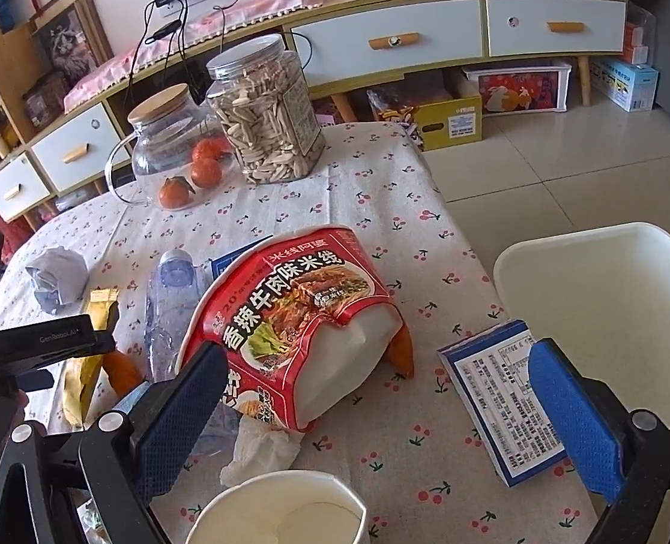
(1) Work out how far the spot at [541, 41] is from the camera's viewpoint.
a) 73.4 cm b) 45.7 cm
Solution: a) 73.4 cm
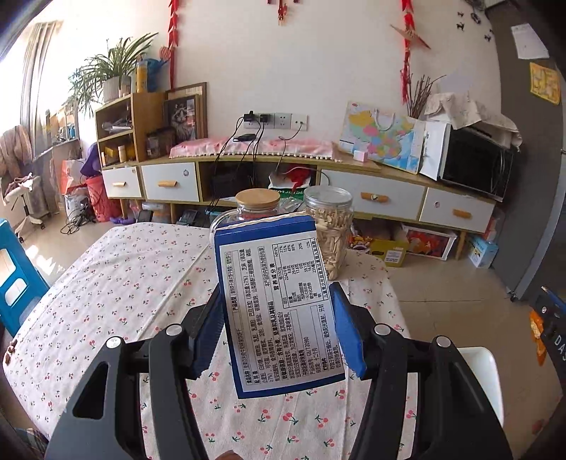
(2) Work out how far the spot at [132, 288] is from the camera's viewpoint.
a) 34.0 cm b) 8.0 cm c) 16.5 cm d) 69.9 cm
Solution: a) 34.0 cm
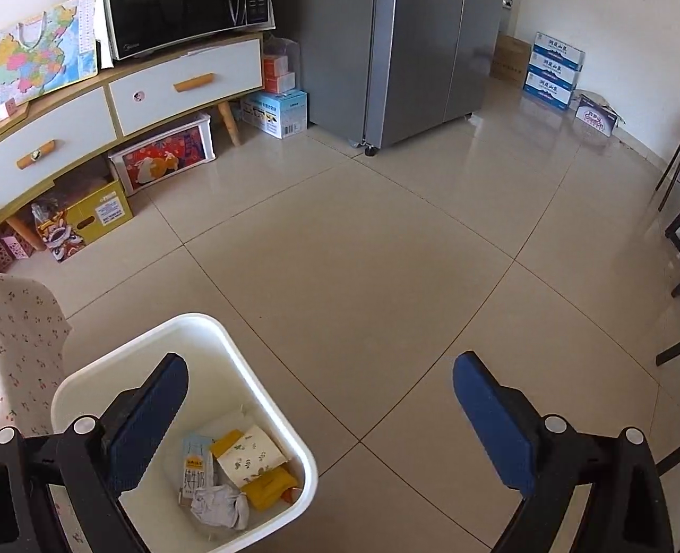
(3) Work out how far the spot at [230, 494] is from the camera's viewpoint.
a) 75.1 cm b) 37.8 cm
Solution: b) 37.8 cm
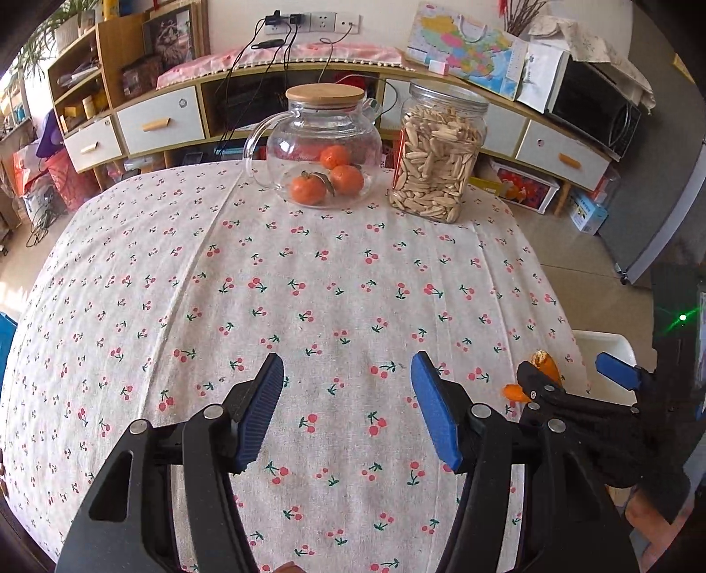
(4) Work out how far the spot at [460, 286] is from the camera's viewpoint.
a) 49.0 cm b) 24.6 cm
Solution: b) 24.6 cm
